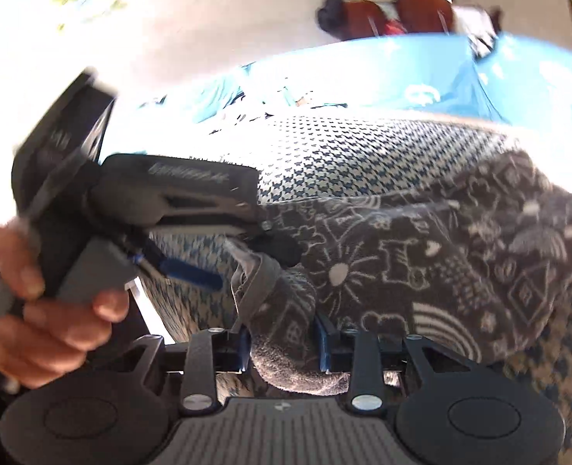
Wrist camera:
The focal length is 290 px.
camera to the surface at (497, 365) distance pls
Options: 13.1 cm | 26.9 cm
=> 13.1 cm
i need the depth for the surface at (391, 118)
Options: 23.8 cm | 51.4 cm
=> 51.4 cm
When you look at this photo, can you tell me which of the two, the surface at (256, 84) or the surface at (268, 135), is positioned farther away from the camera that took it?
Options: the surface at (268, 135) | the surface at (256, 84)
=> the surface at (256, 84)
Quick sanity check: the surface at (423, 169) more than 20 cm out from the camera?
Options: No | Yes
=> Yes
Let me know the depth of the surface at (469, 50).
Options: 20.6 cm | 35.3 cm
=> 35.3 cm
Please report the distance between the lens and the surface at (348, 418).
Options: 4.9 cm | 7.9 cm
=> 4.9 cm
